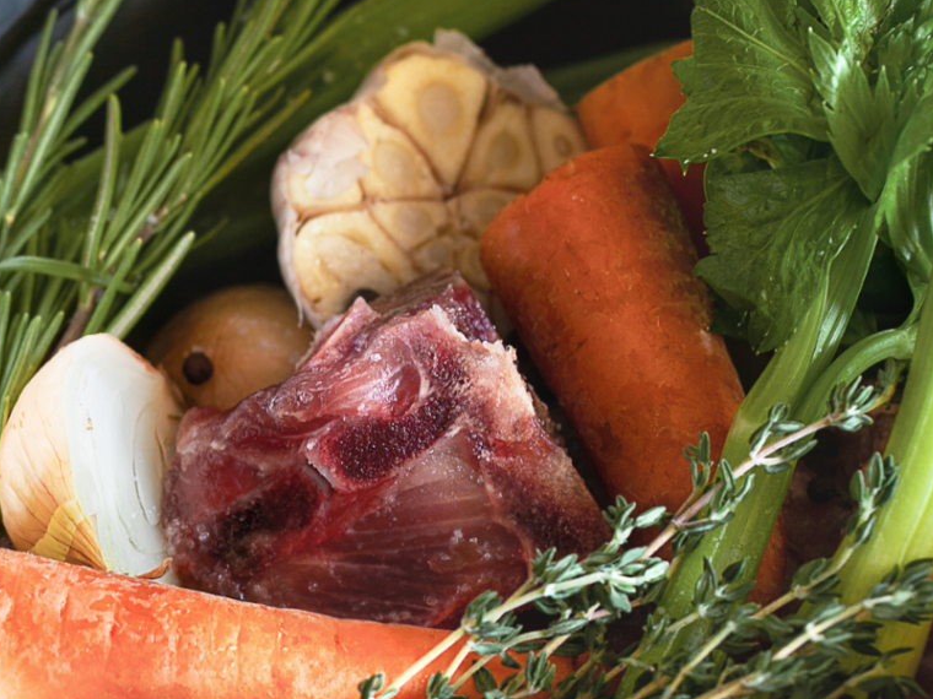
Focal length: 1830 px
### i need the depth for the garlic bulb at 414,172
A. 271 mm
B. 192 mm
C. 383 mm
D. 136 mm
C.

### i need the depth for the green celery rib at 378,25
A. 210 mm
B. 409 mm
B.

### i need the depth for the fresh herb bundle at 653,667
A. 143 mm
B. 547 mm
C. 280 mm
C.

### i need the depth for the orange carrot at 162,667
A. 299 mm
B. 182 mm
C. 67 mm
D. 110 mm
A.

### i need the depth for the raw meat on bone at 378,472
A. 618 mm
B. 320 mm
B.

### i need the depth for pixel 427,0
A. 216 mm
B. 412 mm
B.

